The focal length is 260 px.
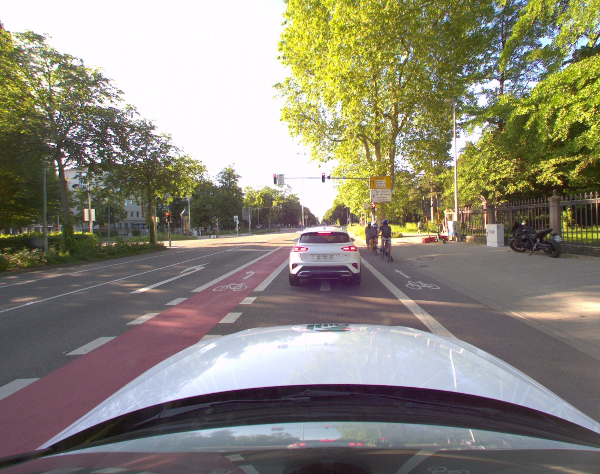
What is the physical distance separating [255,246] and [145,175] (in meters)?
8.87

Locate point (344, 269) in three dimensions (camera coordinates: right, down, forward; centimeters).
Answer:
(107, 75, 621)

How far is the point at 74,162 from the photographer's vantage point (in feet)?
44.6

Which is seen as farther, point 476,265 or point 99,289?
point 476,265

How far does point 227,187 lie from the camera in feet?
209

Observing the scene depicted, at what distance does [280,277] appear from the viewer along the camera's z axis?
25.9ft

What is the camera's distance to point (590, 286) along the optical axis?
4.93 metres

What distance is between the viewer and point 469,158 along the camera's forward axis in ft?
53.1

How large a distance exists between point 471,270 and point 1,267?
58.7ft

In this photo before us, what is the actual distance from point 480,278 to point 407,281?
1.88 metres

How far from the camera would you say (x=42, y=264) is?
13977 millimetres

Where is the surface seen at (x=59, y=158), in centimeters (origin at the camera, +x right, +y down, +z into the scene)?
(-1130, -371, 1353)

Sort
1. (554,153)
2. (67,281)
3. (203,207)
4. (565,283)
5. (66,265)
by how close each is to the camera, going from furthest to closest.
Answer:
1. (203,207)
2. (66,265)
3. (67,281)
4. (554,153)
5. (565,283)

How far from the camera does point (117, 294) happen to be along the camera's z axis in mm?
6574

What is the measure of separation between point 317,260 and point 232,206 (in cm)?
6347

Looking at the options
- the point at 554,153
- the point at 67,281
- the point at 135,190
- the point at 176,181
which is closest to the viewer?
the point at 554,153

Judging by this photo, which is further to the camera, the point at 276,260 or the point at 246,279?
the point at 276,260

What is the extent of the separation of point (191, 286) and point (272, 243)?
15684 mm

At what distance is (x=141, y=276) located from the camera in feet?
29.4

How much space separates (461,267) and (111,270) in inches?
498

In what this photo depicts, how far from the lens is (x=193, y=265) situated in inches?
436

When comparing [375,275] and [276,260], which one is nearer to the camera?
[375,275]

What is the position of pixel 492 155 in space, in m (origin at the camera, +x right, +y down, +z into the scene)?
(11.37, -4.74, 14.31)
